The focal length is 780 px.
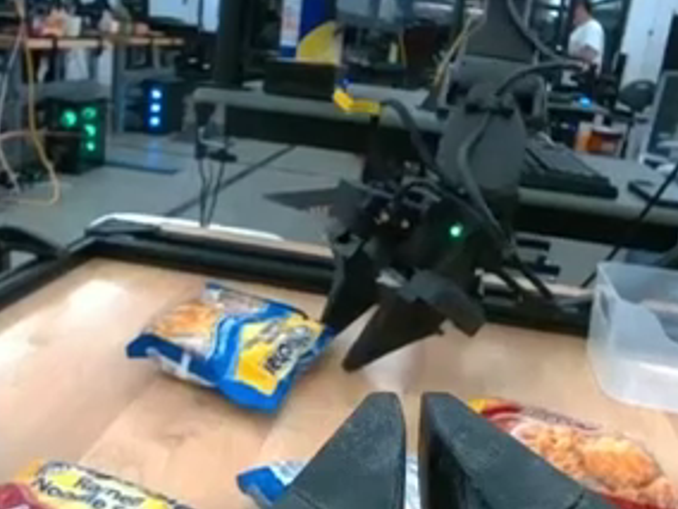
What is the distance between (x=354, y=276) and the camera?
0.638m

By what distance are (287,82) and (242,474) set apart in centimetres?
87.3

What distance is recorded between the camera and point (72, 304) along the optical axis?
0.658 m

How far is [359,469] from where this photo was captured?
78mm

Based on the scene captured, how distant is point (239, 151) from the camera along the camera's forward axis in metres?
1.235

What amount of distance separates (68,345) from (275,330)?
0.533 ft

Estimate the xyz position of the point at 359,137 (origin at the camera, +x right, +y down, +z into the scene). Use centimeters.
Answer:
(2.9, -16.7, 112.9)

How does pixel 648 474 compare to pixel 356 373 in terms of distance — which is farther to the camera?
pixel 356 373

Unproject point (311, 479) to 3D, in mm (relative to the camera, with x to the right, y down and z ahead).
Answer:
(-3, 22, 76)

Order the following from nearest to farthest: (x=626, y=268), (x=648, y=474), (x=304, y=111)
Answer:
(x=648, y=474), (x=626, y=268), (x=304, y=111)

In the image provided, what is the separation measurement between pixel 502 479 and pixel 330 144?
3.557ft

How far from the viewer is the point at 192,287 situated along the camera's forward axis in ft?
2.421

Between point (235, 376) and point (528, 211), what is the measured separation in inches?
27.93

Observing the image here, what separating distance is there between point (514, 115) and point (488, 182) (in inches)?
2.38

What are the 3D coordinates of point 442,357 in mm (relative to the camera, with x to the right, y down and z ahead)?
(87, 87, 646)

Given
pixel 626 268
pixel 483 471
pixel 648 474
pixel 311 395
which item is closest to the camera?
pixel 483 471

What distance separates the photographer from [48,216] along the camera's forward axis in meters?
3.872

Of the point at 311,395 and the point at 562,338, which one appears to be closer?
the point at 311,395

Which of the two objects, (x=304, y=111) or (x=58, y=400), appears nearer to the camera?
(x=58, y=400)

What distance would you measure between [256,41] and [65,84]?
13.400 ft

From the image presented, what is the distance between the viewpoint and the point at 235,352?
515 mm

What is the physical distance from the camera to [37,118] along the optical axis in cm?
471.8

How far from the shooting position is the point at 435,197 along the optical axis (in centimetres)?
54.8
